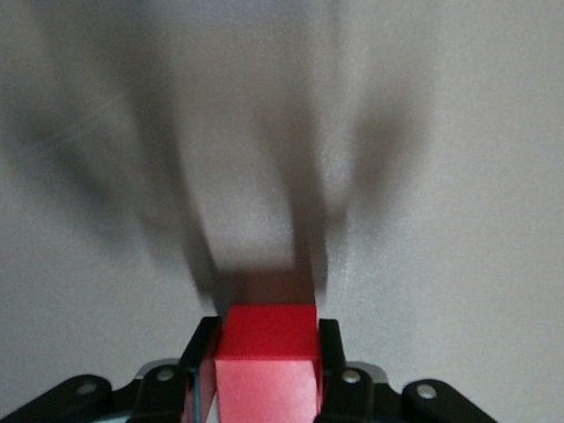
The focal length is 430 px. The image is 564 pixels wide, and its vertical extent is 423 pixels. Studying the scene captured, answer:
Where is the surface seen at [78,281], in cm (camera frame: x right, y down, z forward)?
(-7.8, 2.7, 16.7)

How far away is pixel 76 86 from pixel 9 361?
12.9 centimetres

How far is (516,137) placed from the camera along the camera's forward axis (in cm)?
13.2

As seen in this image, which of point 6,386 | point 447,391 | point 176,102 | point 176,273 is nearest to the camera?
point 447,391

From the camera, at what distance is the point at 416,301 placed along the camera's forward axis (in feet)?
0.55

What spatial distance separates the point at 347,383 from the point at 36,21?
0.14 metres

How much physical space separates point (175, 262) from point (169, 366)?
0.153ft

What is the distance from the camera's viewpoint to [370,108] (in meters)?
0.13

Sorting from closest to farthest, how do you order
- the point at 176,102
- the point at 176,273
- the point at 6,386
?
the point at 176,102
the point at 176,273
the point at 6,386

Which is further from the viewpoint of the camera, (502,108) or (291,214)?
(291,214)

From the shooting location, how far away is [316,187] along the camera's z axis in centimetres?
14.5

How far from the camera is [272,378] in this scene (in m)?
0.14

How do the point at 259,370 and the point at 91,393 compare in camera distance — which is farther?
the point at 259,370

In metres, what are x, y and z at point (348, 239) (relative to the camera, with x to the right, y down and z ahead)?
(0.024, 0.010, 0.155)

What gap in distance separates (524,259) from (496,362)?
0.177ft

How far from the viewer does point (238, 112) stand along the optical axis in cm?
13.4

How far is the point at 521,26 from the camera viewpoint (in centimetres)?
11.7

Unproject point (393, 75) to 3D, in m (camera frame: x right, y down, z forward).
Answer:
(0.033, -0.041, 0.125)

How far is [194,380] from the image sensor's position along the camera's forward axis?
12.5cm

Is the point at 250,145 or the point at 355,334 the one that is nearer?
the point at 250,145

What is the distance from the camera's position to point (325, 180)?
0.470 ft

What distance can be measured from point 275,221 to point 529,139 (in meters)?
0.09

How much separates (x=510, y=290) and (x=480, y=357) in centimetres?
3.6
